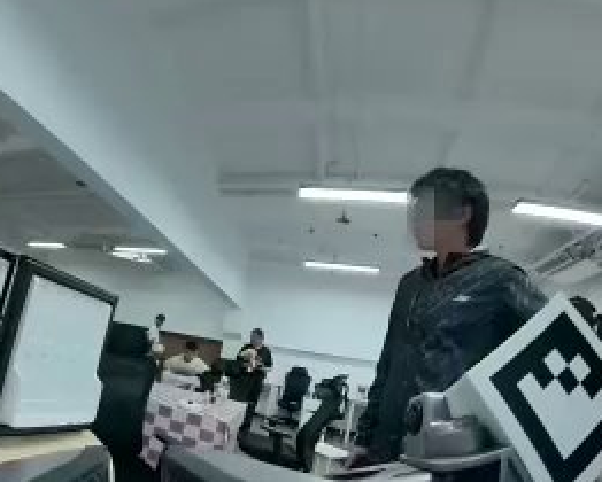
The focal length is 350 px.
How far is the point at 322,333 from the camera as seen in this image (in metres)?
6.190

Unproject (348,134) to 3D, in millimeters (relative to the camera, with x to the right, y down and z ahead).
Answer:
(558, -1180, 4120)

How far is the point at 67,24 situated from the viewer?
5.550ft

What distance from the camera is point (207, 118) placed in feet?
12.221

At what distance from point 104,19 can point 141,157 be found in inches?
44.87

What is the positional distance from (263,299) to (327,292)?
114.9 centimetres

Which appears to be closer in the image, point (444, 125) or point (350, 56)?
point (350, 56)

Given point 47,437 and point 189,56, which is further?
point 189,56

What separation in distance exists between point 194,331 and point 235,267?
1.286 m

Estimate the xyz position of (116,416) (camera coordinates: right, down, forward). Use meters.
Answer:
(-0.896, 0.939, 1.493)

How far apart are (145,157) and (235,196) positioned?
221.7 cm

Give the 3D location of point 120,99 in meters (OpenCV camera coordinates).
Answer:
(-1.272, -1.136, 2.335)

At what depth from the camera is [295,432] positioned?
3.005 metres

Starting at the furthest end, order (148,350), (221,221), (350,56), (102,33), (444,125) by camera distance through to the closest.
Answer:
1. (221,221)
2. (444,125)
3. (350,56)
4. (102,33)
5. (148,350)

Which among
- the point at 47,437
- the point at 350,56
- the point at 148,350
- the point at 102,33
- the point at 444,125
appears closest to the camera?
the point at 47,437

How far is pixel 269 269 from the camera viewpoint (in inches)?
261.26

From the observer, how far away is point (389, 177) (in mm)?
4909

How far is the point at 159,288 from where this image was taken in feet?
18.208

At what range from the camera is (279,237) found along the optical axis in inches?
245.35

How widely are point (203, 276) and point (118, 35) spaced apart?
3.084 m

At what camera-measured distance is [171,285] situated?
18.431ft

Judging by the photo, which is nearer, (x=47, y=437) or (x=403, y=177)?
(x=47, y=437)

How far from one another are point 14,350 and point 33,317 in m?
0.097
